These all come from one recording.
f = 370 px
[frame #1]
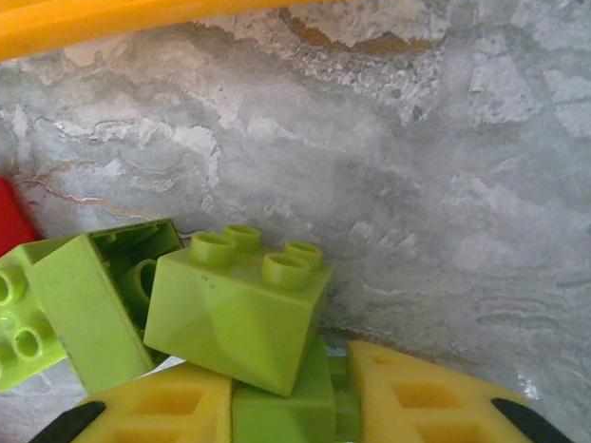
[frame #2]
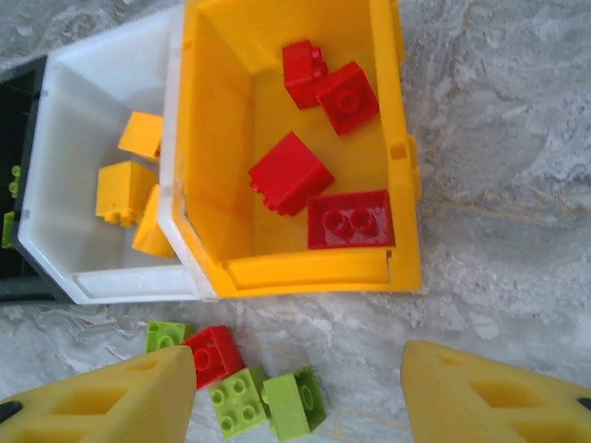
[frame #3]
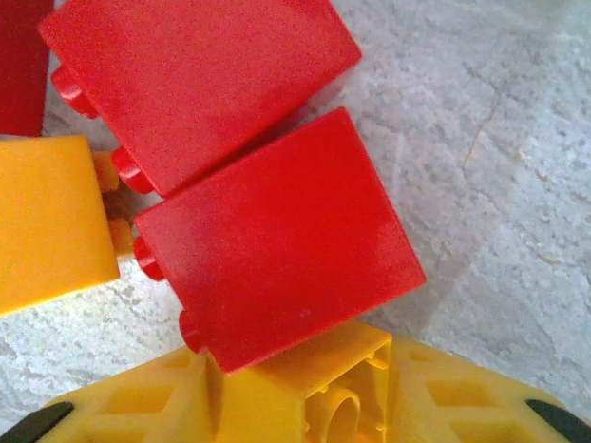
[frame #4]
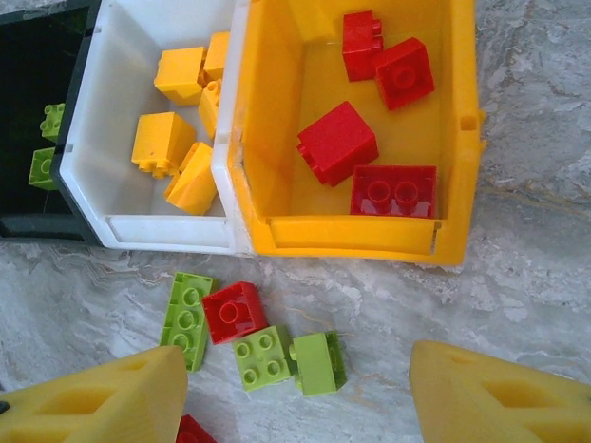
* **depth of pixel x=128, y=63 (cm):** 27.5
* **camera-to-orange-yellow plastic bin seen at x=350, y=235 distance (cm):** 20.6
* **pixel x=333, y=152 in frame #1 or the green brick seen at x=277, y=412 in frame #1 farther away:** pixel x=333, y=152 in frame #1
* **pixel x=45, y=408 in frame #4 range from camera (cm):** 6.4
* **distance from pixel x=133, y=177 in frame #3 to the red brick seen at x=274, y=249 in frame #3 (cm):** 2.6
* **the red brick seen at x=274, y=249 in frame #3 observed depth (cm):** 6.0
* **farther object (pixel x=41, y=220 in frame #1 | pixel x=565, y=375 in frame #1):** pixel x=41, y=220 in frame #1
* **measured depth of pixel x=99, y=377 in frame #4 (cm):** 7.3
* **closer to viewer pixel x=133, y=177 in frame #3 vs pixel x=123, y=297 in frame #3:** pixel x=133, y=177 in frame #3
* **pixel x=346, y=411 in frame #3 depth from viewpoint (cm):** 7.6
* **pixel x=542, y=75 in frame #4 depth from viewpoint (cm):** 23.3
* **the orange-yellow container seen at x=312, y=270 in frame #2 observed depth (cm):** 20.2
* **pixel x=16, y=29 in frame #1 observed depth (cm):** 7.2
